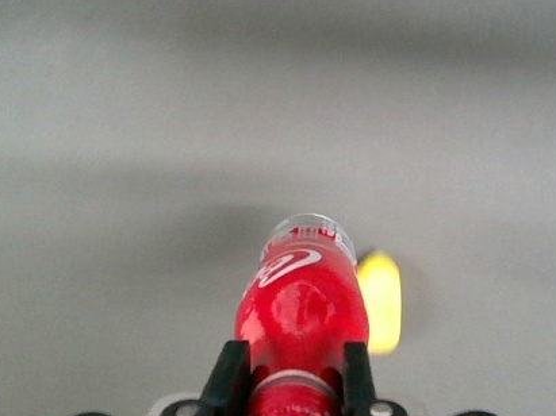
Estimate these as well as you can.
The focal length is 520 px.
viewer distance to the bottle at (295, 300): 170 mm.
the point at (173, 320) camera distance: 521 mm.
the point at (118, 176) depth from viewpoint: 493 mm.
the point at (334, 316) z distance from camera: 169 mm.
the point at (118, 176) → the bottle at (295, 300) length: 362 mm.
